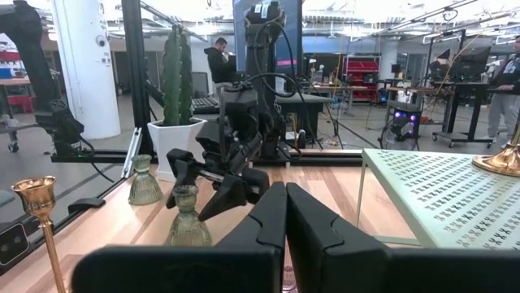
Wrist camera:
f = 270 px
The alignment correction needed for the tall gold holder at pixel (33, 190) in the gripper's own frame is 21.3 cm to the left and 6.1 cm down.
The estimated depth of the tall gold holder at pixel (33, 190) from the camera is 23.4 cm.
